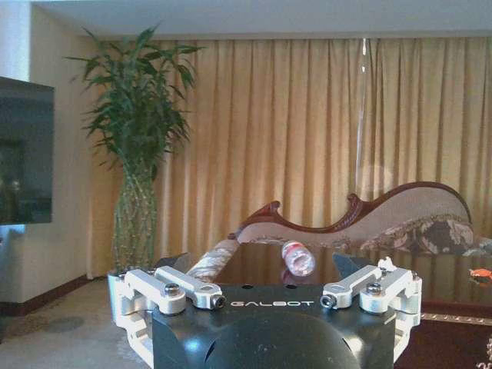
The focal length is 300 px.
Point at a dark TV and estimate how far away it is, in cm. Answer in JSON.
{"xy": [26, 103], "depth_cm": 197.7}
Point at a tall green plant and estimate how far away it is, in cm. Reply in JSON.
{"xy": [137, 118], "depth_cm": 208.7}
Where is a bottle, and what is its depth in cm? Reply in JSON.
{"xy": [300, 260], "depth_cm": 71.1}
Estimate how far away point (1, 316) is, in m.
2.167
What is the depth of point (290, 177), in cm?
274.7
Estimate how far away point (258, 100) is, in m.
2.774
